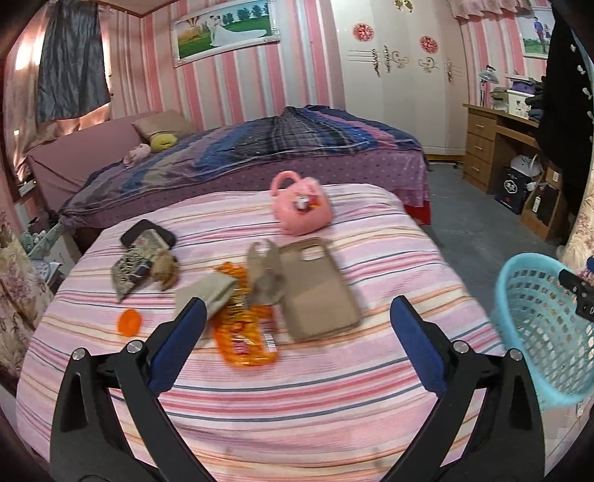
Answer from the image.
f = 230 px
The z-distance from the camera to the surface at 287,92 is 228.1 centimeters.
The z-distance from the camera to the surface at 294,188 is 31.6 centimeters.
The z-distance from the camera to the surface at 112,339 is 19.7 centimeters.
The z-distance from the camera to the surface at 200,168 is 85.3 centimeters.
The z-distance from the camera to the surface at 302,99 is 233.5 centimeters.
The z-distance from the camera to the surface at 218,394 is 15.4 centimeters.
